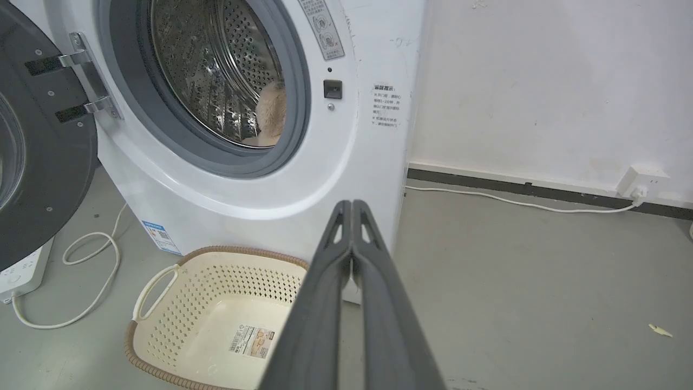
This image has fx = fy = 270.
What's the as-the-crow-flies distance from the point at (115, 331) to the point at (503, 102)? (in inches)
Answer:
around 44.3 in
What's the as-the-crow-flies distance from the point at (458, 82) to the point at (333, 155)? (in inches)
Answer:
around 22.0 in
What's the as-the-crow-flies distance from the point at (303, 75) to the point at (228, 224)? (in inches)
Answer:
around 13.6 in
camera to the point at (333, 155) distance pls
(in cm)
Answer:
around 37.7 cm
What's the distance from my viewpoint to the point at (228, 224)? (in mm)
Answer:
around 531 mm
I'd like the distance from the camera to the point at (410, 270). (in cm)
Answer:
around 67.9 cm
